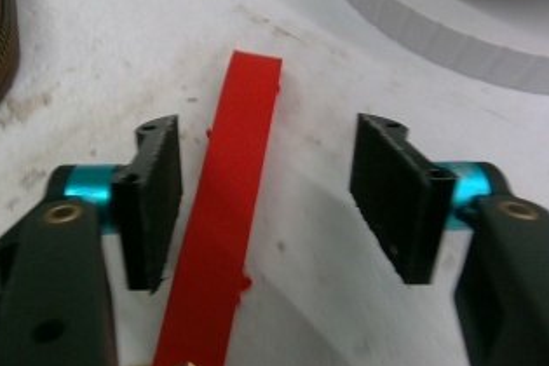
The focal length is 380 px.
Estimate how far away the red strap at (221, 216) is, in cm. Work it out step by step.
Actual size ≈ 1.3 cm
Endpoints: (191, 210), (252, 224)
Size in pixels = √((252 - 191)² + (224 - 210)²) = 63 px
Depth = focal length · actual size / size in pixels = 380 · 1.3 / 63 = 7.8 cm
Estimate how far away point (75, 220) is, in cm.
5.9
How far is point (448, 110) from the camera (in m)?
0.121
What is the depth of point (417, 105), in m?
0.123
